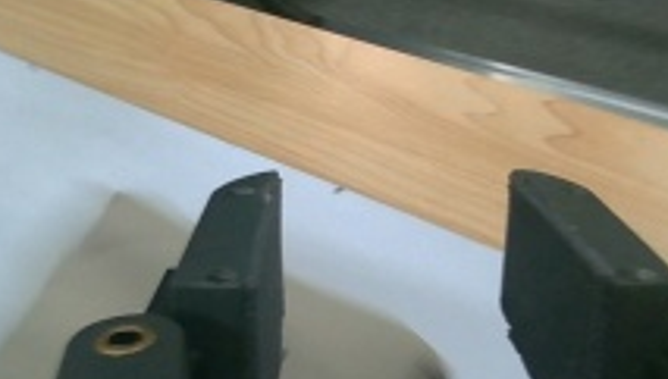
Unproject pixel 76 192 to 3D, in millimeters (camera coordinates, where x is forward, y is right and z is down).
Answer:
(308, -115, 2)

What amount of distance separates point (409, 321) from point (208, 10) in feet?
0.846

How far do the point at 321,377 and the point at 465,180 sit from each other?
11.9cm

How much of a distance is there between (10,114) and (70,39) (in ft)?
0.293

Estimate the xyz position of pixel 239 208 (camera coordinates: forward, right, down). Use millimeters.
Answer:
(98, -13, 3)

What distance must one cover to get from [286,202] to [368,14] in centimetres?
132.7

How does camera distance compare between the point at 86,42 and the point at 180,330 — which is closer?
the point at 180,330

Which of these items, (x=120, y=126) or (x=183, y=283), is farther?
(x=120, y=126)

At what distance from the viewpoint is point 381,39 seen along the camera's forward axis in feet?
4.862

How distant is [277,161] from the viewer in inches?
12.88

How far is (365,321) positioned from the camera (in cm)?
23.3

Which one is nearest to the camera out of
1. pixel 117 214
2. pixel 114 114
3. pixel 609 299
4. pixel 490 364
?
pixel 609 299

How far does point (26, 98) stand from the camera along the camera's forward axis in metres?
0.360

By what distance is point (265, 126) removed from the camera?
0.344 meters

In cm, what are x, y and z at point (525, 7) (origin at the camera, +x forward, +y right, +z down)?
(146.1, 40.4, -38.1)

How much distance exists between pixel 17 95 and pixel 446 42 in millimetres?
1174

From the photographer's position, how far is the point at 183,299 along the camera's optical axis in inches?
3.01

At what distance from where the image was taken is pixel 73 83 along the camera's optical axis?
36.2cm

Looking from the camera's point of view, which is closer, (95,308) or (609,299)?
(609,299)

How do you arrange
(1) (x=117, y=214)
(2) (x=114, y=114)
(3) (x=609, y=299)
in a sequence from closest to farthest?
1. (3) (x=609, y=299)
2. (1) (x=117, y=214)
3. (2) (x=114, y=114)

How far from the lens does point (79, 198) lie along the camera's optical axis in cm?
30.5

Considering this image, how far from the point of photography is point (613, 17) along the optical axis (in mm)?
1389

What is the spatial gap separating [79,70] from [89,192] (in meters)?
0.123
